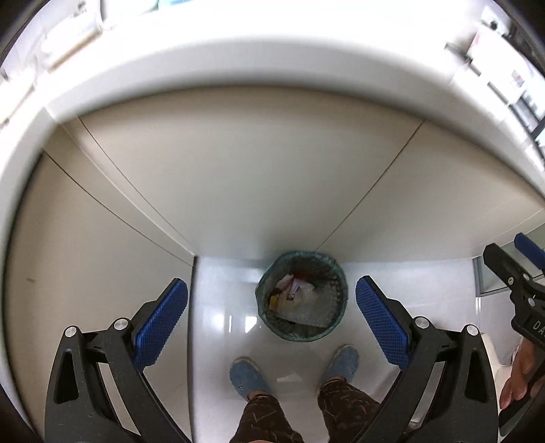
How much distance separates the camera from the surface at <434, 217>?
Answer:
35.9 centimeters
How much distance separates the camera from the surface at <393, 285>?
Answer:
84.8 centimeters
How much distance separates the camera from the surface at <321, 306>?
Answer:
76.0 centimeters
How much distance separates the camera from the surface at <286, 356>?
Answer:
73.9 centimeters
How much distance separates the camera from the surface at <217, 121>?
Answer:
18.6 centimeters
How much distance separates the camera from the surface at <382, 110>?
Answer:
15.7 centimeters
